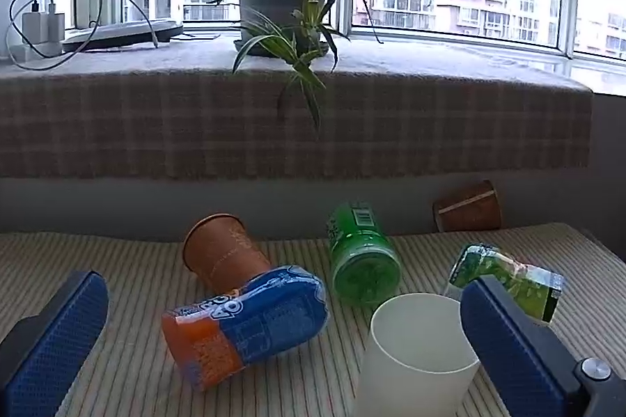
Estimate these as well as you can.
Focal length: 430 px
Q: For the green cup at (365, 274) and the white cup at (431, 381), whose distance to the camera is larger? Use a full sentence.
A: Given the green cup at (365, 274) and the white cup at (431, 381), the farther one from the lens is the green cup.
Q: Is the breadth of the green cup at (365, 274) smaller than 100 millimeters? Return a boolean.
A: True
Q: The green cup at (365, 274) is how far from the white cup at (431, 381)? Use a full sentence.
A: The green cup at (365, 274) lies at a distance from the white cup at (431, 381) of about 17.3 centimeters.
